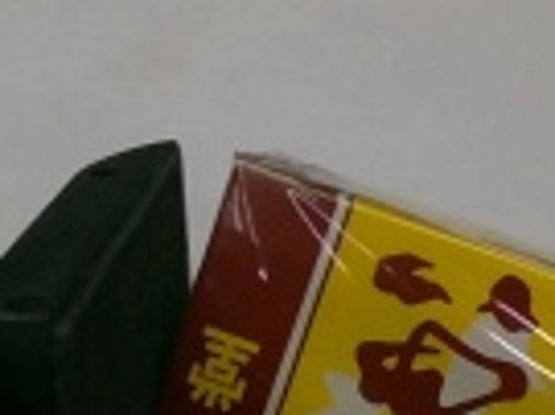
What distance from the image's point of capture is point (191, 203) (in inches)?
11.35

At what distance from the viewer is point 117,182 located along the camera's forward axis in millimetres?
88

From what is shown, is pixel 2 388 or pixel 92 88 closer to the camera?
pixel 2 388

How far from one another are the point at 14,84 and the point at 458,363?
0.880 ft

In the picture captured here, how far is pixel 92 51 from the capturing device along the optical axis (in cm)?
32.7

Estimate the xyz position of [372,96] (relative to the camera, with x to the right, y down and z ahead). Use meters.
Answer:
(0.034, -0.039, 0.313)

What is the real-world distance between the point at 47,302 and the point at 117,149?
236 mm

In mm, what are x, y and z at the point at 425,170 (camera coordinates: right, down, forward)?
(50, -12, 293)

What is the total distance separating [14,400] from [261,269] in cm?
2.4

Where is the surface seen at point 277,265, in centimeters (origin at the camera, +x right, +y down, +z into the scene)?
(0.0, 0.5, 8.2)

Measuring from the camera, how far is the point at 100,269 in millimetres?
74

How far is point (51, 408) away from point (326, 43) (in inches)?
10.69

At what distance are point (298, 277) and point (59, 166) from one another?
0.228 metres

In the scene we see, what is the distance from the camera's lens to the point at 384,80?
31.7 cm

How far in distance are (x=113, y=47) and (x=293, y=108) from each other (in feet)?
0.232

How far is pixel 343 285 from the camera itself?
81mm

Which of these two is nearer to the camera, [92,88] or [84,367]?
[84,367]

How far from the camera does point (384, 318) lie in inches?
3.17

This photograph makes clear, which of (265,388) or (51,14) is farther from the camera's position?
(51,14)

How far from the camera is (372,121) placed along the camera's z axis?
306 millimetres

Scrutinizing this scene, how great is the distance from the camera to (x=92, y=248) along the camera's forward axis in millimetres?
77
